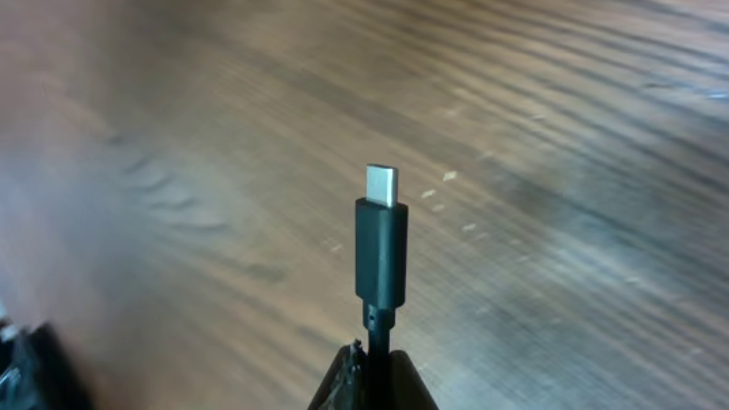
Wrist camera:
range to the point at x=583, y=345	0.13 meters
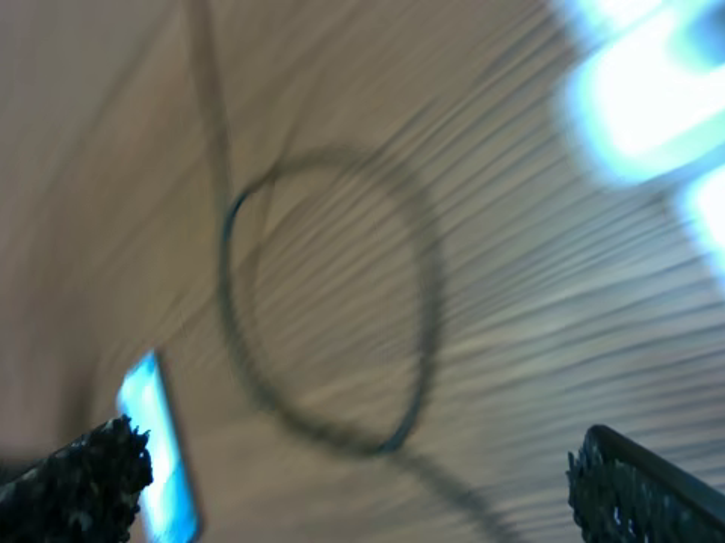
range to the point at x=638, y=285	0.20 meters
